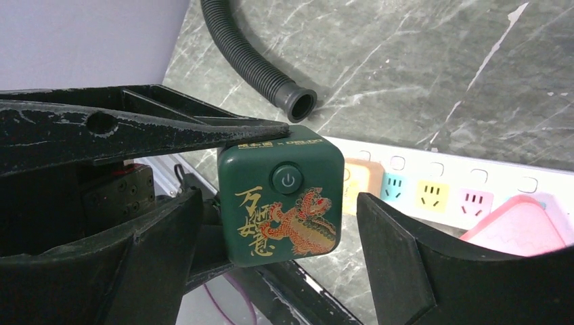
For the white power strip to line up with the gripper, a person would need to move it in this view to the left.
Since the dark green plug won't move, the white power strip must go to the left in the image to meet it.
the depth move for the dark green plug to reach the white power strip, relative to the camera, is farther
